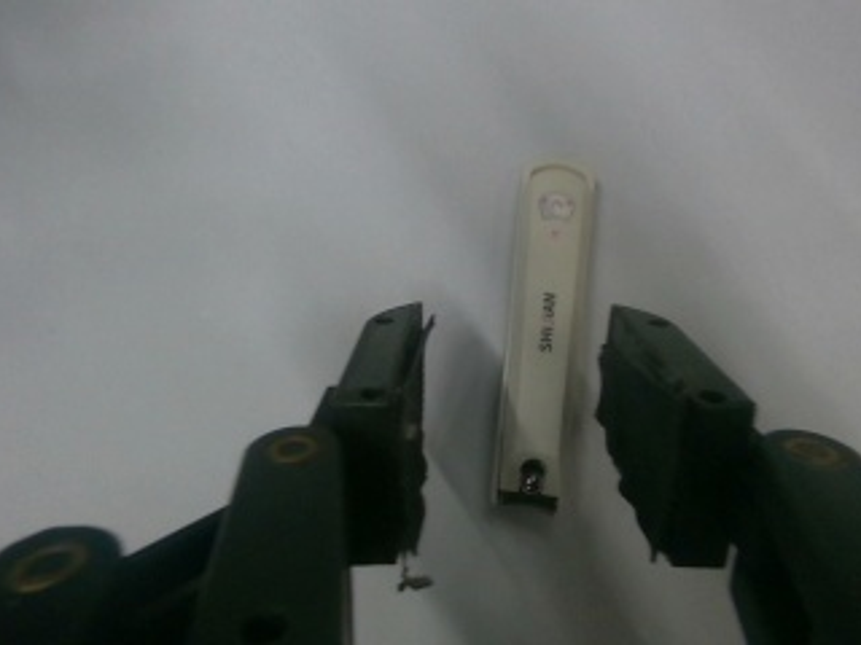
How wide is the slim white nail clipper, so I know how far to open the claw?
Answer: 0.014 m
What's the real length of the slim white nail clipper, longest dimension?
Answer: 0.073 m
